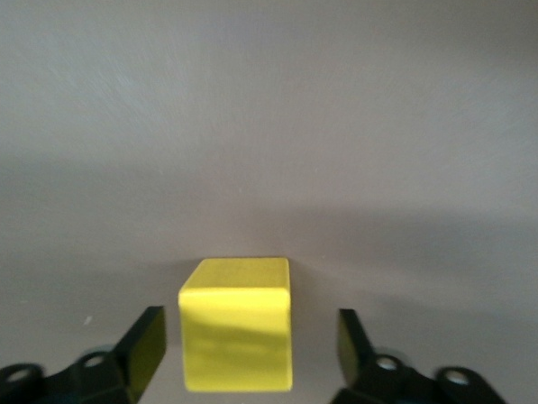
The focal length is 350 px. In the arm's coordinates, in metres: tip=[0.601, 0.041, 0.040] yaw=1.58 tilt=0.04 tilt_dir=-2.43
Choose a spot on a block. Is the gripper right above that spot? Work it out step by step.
Block: pixel (237, 325)
Spot straight below the gripper: (254, 322)
Gap right in the image ≈ -0.007 m
Gap up in the image ≈ 0.002 m
Image right, in the arm's axes = (cos(yaw), sin(yaw)) = (cos(1.58), sin(1.58)) = (-0.009, 1.000)
Image up, in the arm's axes = (-sin(yaw), cos(yaw)) = (-1.000, -0.009)
Move = gap right × image right + gap up × image up = -0.007 × (-0.009, 1.000) + 0.002 × (-1.000, -0.009) = (-0.002, -0.007) m
Target = tip + move = (0.601, 0.041) + (-0.002, -0.007) = (0.599, 0.034) m
Distance to move = √((-0.002)² + (-0.007)²) = 0.007 m
Lined up (within 0.02 m)? 0.007 < 0.02, so yes
